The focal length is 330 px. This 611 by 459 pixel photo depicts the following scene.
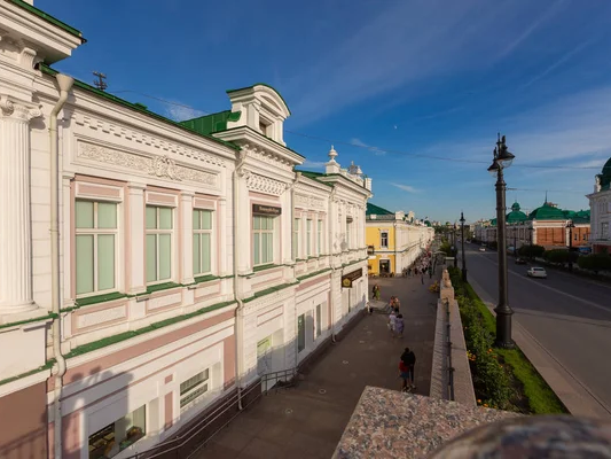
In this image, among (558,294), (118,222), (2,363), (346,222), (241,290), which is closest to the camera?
(2,363)

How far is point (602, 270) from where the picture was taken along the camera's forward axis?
3362 centimetres

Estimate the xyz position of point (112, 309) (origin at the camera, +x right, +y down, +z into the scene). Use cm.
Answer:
(-360, 148, 614)

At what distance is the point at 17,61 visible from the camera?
15.3ft

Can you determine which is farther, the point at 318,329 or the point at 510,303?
the point at 510,303

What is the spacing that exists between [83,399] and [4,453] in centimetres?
114

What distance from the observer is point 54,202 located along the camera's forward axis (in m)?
5.10

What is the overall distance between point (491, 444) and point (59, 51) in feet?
22.0

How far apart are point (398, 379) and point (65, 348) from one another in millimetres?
10371

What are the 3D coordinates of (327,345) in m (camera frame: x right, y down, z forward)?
(1.01, 5.39, 15.20)

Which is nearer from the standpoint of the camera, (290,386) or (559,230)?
(290,386)

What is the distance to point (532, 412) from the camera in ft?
21.3

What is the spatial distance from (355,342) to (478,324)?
20.1 ft

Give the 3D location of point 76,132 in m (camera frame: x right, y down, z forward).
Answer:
(-3.89, -1.64, 5.58)

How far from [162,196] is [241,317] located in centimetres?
403

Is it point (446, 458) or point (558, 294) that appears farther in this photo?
point (558, 294)

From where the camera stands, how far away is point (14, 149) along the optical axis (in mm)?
4588

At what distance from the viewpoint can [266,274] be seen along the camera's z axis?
10699 mm

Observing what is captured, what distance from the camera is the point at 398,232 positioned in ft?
127

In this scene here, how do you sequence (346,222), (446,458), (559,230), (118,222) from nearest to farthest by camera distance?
1. (446,458)
2. (118,222)
3. (346,222)
4. (559,230)

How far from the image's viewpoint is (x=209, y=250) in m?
8.80

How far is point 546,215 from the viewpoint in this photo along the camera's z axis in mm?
73111

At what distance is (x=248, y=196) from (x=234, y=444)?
6425mm
